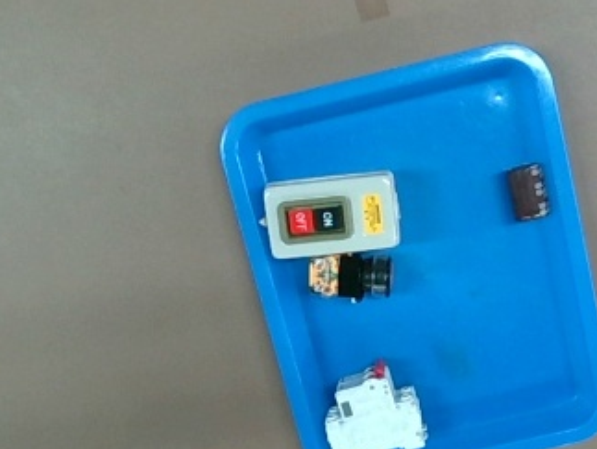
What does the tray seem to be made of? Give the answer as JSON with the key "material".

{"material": "plastic"}

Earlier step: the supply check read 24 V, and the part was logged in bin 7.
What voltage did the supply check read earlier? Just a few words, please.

24 V

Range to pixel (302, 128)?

59.7 centimeters

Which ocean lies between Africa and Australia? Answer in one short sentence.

The Indian Ocean lies between Africa and Australia.

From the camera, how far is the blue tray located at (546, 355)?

59.1 centimeters

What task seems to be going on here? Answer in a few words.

Sorting or picking electrical parts

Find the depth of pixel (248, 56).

59.6 centimeters

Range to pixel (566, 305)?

57.7 centimeters

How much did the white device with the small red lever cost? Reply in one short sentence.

I can't tell its price from a photo.

